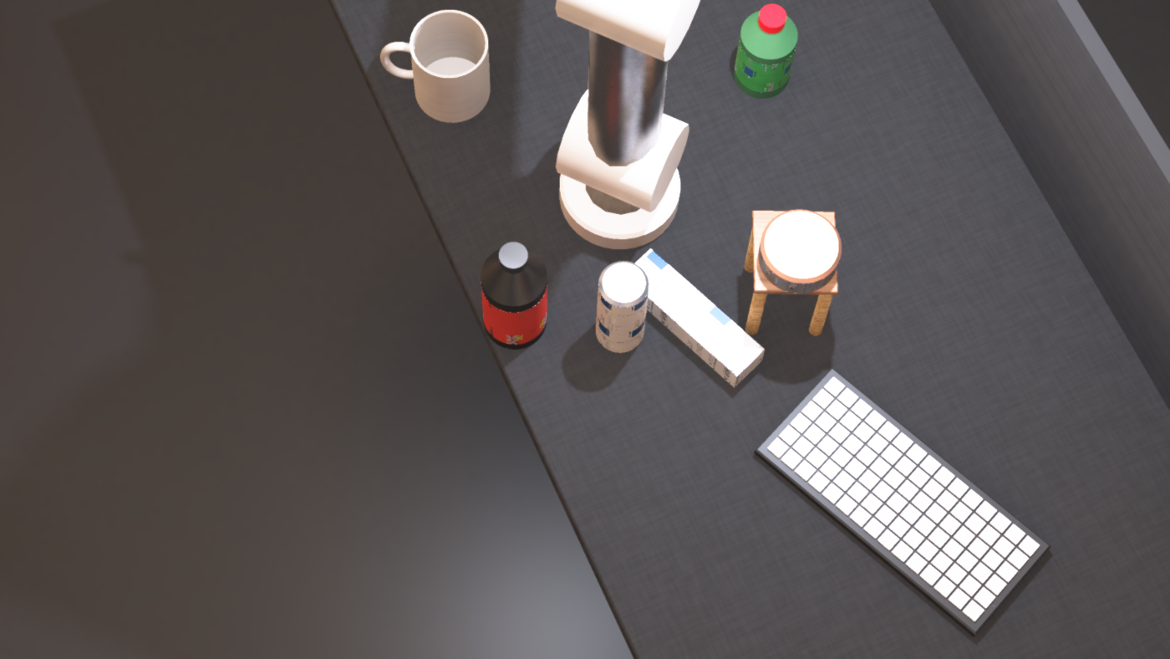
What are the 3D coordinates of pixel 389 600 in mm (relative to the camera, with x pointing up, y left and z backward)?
(-371, 268, -2937)

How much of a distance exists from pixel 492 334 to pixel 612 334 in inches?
5.31

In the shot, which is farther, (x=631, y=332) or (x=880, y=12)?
(x=880, y=12)

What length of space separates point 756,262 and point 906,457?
0.27 m

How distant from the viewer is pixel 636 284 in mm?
2239

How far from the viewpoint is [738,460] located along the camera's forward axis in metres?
2.31

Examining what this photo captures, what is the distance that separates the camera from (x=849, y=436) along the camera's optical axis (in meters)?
2.31

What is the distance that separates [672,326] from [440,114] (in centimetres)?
36.8

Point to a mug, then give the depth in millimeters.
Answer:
(446,65), 2484 millimeters

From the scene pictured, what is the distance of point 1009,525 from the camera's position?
2.27m

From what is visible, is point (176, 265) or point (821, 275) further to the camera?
point (176, 265)

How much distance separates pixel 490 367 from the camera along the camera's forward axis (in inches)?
120.98

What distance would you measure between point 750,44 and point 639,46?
1.405ft

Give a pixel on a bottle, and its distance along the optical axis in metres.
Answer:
(514,296), 2.236 metres

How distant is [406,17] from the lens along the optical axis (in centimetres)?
251.3

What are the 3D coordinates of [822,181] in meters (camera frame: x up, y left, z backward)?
(0.168, -0.271, -2.440)

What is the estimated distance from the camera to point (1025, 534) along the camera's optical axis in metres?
2.27

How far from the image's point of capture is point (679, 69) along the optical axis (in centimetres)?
249.3

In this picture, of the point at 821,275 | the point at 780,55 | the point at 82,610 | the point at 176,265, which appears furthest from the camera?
the point at 176,265
